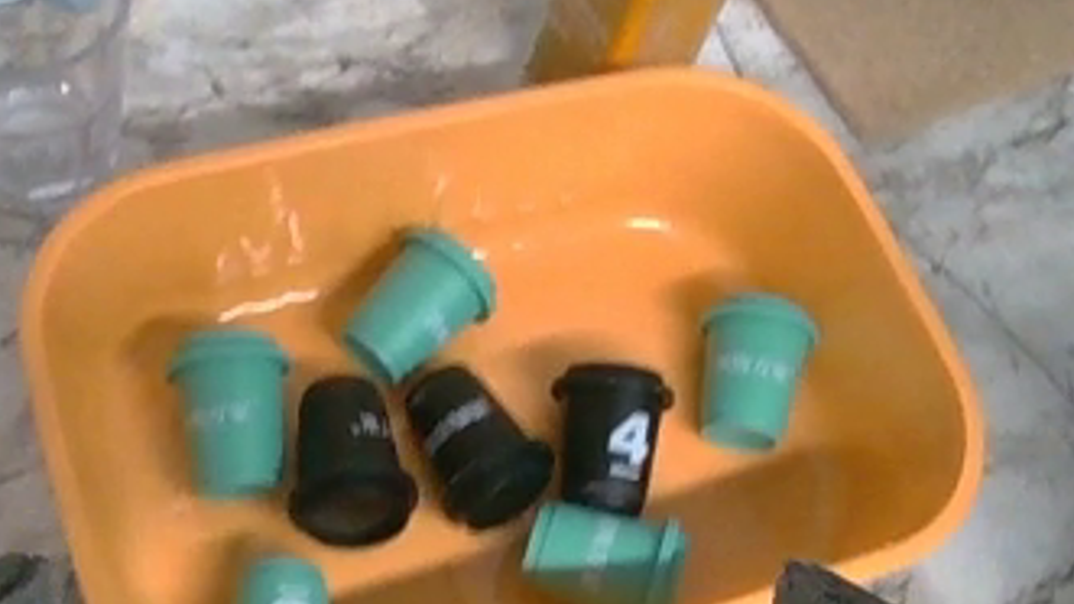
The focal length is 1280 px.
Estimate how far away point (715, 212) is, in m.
0.422
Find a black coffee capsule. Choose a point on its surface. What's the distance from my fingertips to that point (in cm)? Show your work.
Where the fingertips would meet: pixel (370, 586), depth ≈ 15.0 cm
Black coffee capsule: pixel (494, 469), depth ≈ 35.2 cm
Ahead = object depth − fingertip depth = 35.2 − 15.0 = 20.2 cm
Right of the fingertips ≈ 2.6 cm
Down from the fingertips ≈ -0.8 cm
Distance = √(ahead² + right² + down²) = √(20.2² + 2.6² + (-0.8)²) = 20.4 cm
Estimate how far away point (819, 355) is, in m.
0.404
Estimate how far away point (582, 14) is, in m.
0.406
